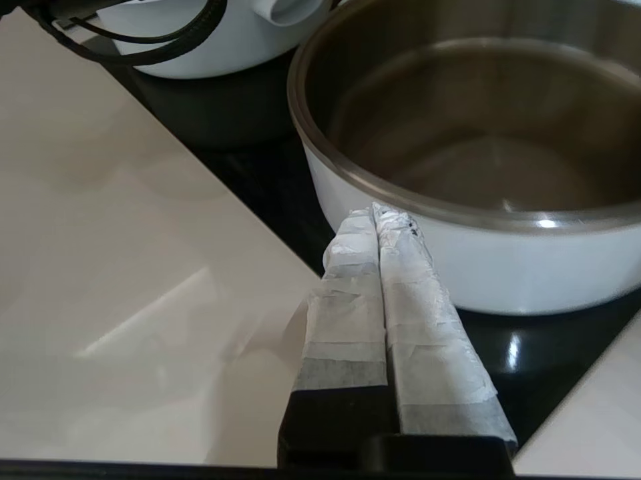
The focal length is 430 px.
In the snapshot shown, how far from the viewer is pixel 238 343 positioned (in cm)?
32.2

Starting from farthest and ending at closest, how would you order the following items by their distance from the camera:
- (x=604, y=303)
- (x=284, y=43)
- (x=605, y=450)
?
(x=284, y=43), (x=604, y=303), (x=605, y=450)

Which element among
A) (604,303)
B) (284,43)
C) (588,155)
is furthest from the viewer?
(284,43)

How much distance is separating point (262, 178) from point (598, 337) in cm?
31.7

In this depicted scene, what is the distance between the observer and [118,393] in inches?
12.51

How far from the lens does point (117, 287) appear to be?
0.380 metres

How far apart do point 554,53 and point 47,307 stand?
1.731 ft

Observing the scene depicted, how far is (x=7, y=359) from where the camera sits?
0.357 meters

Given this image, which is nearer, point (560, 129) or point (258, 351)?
point (258, 351)

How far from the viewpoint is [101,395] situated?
32.0cm

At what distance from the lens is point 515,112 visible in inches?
16.07

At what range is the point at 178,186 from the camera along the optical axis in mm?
444

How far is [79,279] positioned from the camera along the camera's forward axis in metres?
0.396

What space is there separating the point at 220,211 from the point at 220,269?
2.67 inches

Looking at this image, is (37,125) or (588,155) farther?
(37,125)

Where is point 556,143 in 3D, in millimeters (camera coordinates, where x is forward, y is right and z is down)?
(383, 218, -89)

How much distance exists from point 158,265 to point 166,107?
250 millimetres

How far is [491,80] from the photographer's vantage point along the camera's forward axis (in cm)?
42.3

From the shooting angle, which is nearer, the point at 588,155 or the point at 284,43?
the point at 588,155

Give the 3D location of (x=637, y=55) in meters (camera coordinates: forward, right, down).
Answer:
(0.353, 0.275, -0.160)

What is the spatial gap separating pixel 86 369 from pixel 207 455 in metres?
0.128

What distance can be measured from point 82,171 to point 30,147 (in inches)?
4.52

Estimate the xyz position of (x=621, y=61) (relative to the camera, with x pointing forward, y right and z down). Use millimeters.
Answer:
(367, 270, -161)
